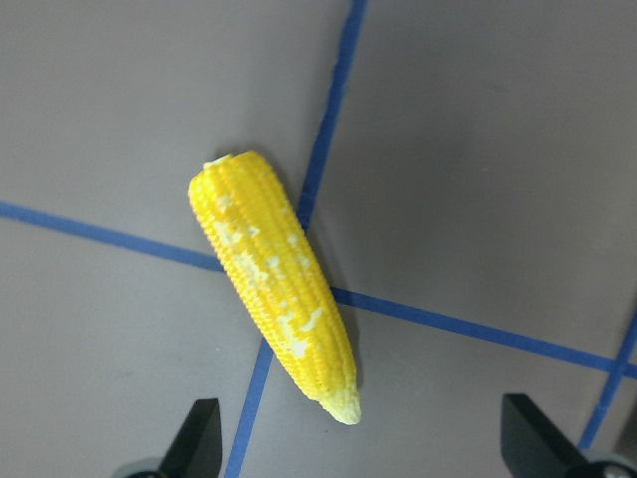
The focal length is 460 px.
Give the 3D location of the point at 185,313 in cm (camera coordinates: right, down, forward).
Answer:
(-8.9, 4.8, 30.4)

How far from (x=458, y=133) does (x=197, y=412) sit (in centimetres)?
22.6

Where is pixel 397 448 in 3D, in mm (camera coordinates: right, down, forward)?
(55, 149, 331)

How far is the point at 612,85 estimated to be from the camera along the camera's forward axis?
0.928ft

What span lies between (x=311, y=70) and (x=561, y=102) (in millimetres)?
155

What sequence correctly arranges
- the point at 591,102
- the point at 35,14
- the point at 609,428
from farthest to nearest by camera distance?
the point at 609,428 → the point at 591,102 → the point at 35,14

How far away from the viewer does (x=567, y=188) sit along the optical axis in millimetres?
296

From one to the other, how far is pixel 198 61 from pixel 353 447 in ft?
0.907

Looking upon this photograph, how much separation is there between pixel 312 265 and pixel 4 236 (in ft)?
0.639

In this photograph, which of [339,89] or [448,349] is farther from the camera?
[448,349]

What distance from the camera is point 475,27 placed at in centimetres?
27.3

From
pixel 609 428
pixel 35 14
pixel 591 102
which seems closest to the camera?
pixel 35 14

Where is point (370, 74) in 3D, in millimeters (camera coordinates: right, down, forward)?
(30, -100, 277)

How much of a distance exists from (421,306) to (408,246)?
0.139 feet

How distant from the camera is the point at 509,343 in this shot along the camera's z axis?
317mm

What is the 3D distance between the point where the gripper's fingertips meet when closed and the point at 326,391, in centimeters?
12.1

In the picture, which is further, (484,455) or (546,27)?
(484,455)

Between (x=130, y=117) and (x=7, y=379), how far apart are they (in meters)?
0.196

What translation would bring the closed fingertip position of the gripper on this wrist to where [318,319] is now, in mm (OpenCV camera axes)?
(-14, -13, 103)

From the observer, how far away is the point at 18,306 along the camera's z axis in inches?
11.72

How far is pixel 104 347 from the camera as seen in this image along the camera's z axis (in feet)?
1.005

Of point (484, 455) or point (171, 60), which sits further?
point (484, 455)

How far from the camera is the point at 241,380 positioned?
0.315m

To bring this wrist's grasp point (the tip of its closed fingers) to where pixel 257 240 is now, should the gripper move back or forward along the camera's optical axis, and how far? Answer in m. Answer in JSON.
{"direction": "forward", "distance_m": 0.086}

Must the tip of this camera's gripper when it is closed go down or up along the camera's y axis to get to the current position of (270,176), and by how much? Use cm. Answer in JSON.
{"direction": "up", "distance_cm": 9.3}

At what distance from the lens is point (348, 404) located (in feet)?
0.939

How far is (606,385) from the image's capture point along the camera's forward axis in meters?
0.327
